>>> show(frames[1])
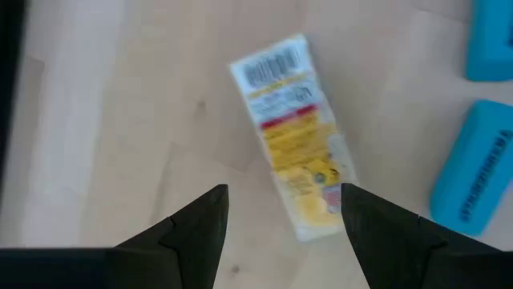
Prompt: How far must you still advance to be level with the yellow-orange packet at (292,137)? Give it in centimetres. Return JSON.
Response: {"estimate_cm": 1.9}

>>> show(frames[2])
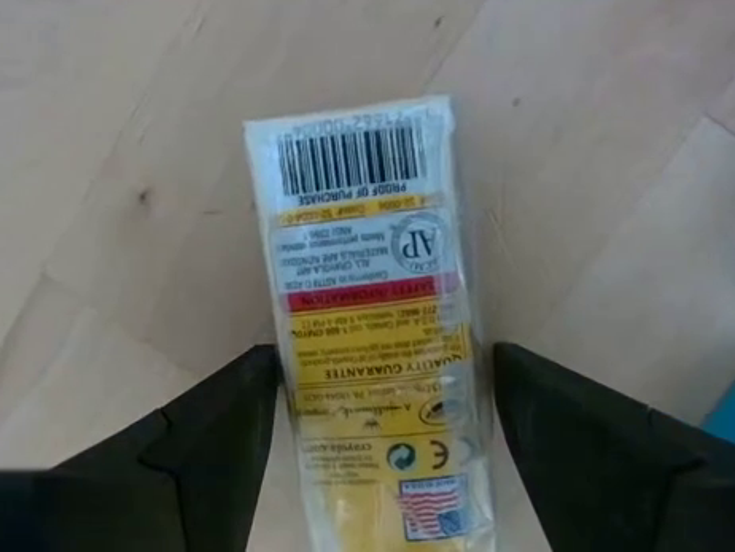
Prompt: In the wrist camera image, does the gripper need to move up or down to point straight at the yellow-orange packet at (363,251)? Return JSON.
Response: {"estimate": "up"}

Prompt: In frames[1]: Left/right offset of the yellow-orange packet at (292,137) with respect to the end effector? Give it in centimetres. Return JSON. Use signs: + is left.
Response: {"left_cm": -0.6}

